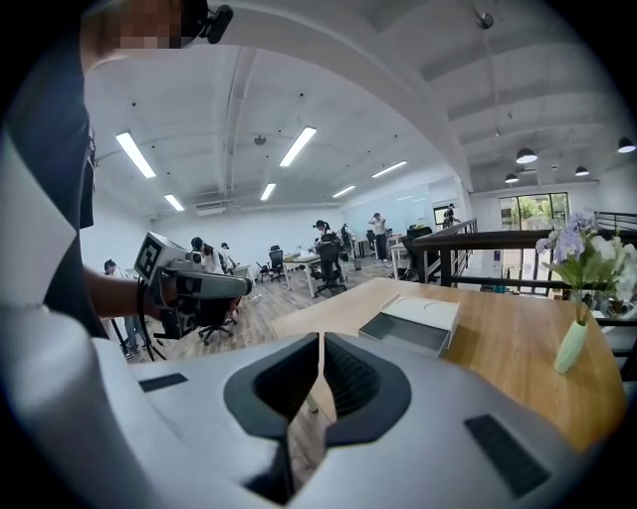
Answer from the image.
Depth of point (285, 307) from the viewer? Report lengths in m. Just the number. 2.72
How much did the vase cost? The photo doesn't show what the vase cost, so I can't tell.
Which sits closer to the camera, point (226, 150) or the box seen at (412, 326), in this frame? box seen at (412, 326)
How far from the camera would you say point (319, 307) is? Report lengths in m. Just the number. 0.77
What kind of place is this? It looks like a large, open office or workspace with white walls and long ceiling lights.
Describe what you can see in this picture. A gripper's jaws are in the foreground, facing a wooden table that holds an open box and a vase of flowers. On the left, a person's arm is beside another gripper-like device. Behind them is a bright, white room with people, desks and office chairs.
